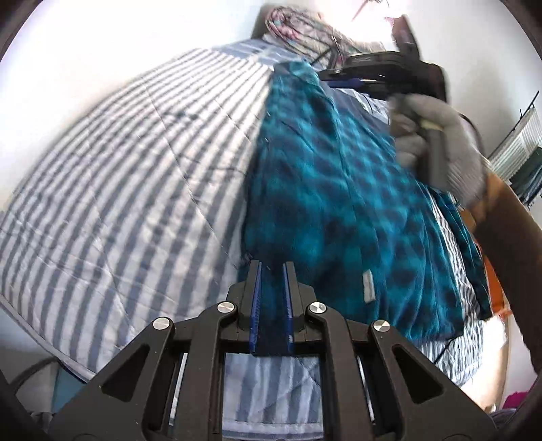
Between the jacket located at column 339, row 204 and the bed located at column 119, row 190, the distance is 24.3 cm.
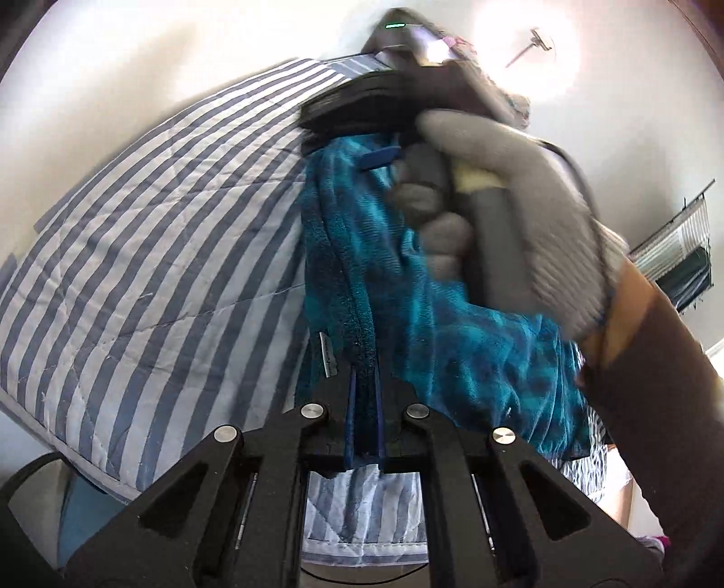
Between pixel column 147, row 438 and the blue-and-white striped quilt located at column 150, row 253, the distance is 12.7 cm.
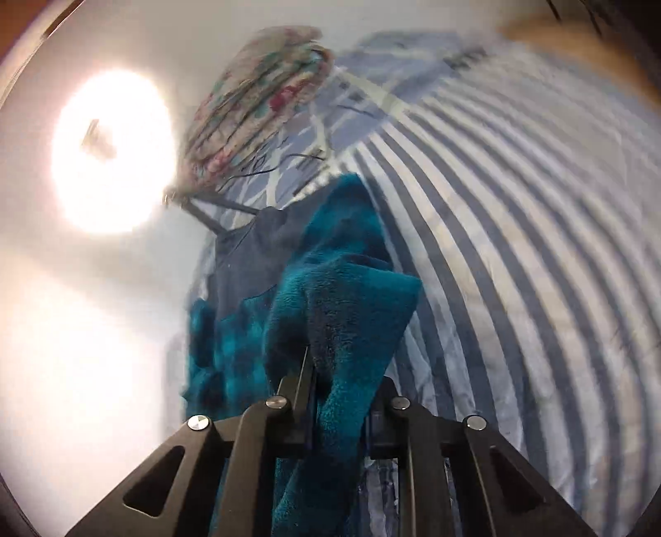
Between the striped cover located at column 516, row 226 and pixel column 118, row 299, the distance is 81.4 cm.
